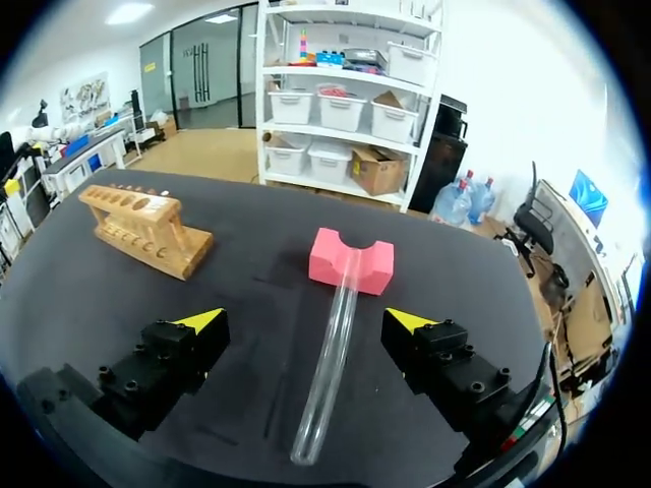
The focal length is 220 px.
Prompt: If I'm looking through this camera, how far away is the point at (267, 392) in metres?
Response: 0.138 m

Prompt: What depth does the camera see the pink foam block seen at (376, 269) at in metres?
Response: 0.191 m

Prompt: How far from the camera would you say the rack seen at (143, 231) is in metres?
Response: 0.217 m

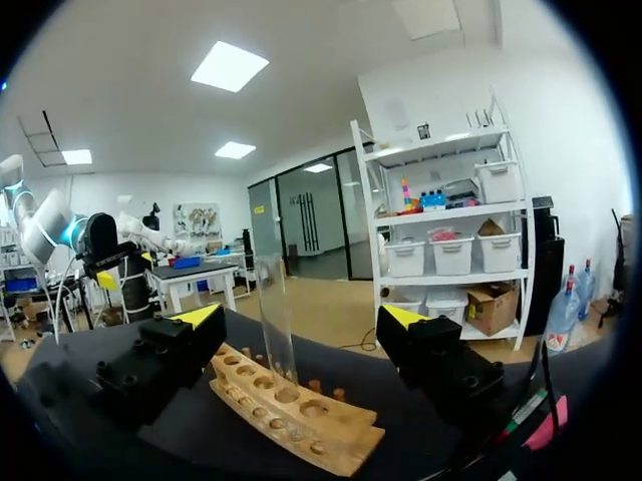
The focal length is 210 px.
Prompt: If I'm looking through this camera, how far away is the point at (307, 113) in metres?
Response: 2.784 m

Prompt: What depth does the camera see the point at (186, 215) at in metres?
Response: 4.652 m

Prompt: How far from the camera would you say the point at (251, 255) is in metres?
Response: 4.059 m

